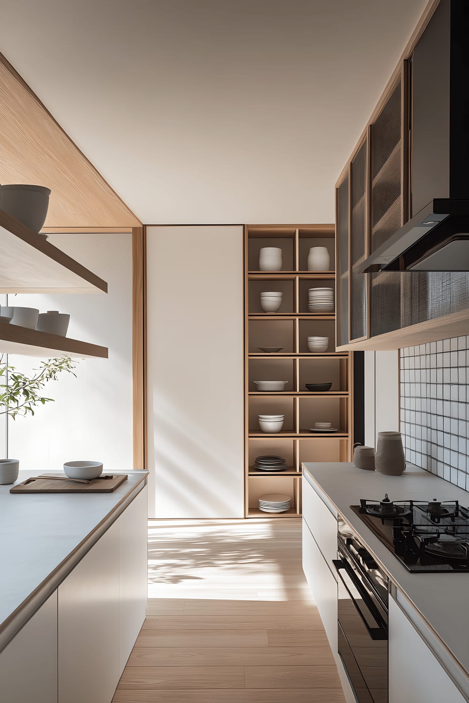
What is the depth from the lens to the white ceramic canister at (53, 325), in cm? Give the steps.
Opposite edges: (37, 318), (68, 326)
Real size across the line of sight: about 12.6 cm
Apparent size = sqrt((68 - 37)^2 + (326 - 318)^2) = 32 px
Focal length: about 530 px
Depth = focal length * real size / apparent size = 530 * 12.6 / 32 = 208.7 cm
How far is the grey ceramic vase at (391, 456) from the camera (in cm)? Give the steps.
Opposite edges: (390, 431), (390, 475)
Real size across the line of sight: about 22.4 cm
Apparent size = 475 - 431 = 44 px
Depth = focal length * real size / apparent size = 530 * 22.4 / 44 = 269.8 cm
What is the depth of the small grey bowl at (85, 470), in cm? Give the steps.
Opposite edges: (63, 470), (102, 470)
Real size across the line of sight: about 18.2 cm
Apparent size = 102 - 63 = 39 px
Depth = focal length * real size / apparent size = 530 * 18.2 / 39 = 247.3 cm
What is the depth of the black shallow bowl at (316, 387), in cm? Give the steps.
Opposite edges: (305, 387), (332, 386)
Real size across the line of sight: about 23.2 cm
Apparent size = sqrt((332 - 305)^2 + (387 - 386)^2) = 27 px
Depth = focal length * real size / apparent size = 530 * 23.2 / 27 = 455.4 cm
